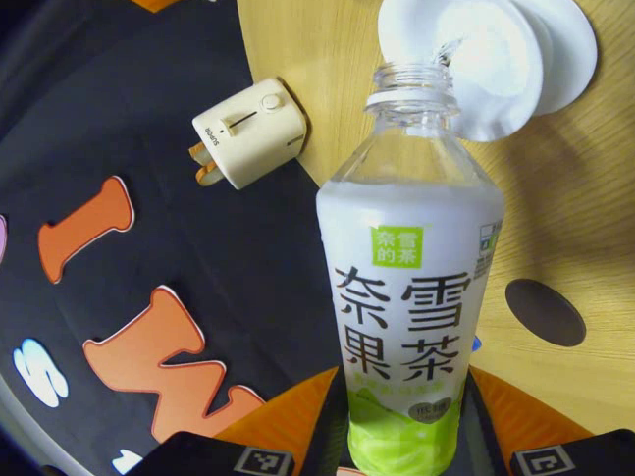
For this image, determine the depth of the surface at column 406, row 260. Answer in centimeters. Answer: 8.0
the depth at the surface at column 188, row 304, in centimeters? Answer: 57.8
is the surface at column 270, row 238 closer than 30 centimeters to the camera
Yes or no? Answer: no
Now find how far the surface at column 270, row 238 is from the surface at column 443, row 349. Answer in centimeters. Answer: 55.5
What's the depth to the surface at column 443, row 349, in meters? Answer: 0.091
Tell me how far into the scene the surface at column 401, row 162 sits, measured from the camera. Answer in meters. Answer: 0.085
